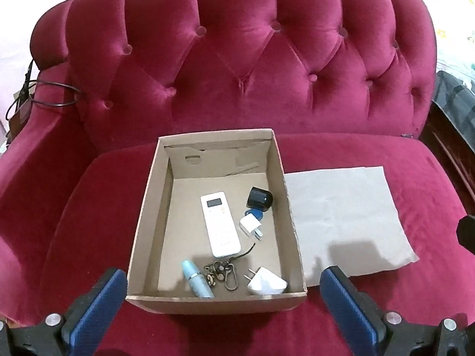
Which direction, right or left, would a robot push the small white plug to get it to the open cardboard box near (146, 205)? Answer: left
Would a person carrying the open cardboard box near (146, 205) over to the larger white charger have to move it toward the right or the left side of the photo? Answer: right
What vertical direction in the picture is the open cardboard box near (146, 205) from the light blue tube, up or down? Answer: up
Relative to the larger white charger near (267, 283), where is the white remote near (220, 229) along the camera's left/right, up/down and forward/back axes? Answer: 7.1cm to the left / 7.4cm up / 6.7cm forward
relative to the light blue tube, is the small white plug down or up in the photo Answer: up
